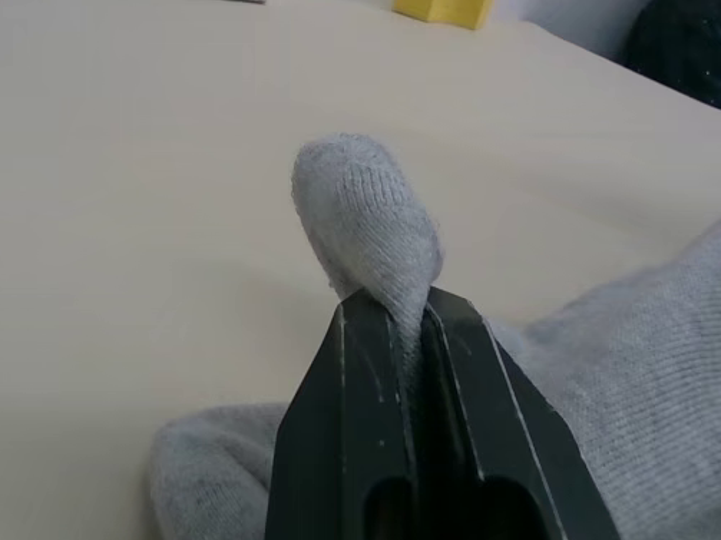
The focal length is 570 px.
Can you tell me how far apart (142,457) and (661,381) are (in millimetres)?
105

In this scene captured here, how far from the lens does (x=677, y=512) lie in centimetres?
7.7

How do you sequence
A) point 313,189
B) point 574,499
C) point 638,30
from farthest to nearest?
1. point 638,30
2. point 313,189
3. point 574,499

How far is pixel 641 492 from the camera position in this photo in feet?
0.25

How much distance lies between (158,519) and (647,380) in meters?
0.09

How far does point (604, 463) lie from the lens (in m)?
0.08

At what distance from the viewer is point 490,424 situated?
6.3 cm

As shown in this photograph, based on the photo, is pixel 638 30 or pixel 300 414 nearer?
pixel 300 414

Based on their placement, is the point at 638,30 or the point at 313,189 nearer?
the point at 313,189

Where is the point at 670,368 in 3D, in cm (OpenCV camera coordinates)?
(4.6, 1.5, 8.4)

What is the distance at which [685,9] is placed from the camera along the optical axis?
85.5 centimetres

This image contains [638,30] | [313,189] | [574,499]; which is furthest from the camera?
[638,30]

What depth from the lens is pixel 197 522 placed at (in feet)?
0.34

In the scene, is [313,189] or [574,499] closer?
[574,499]

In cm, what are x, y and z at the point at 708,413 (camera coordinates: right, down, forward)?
(5.0, 2.0, 8.2)

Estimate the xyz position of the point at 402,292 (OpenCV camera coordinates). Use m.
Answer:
(0.006, 0.003, 0.079)

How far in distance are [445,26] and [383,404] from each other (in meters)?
0.73

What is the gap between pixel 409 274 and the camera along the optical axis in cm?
8.1

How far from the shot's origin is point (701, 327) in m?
0.09

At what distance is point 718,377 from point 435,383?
0.154 ft

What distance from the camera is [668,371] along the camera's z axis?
0.276 feet

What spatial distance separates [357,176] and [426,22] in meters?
0.69

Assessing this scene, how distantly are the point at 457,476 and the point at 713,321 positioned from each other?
56 millimetres
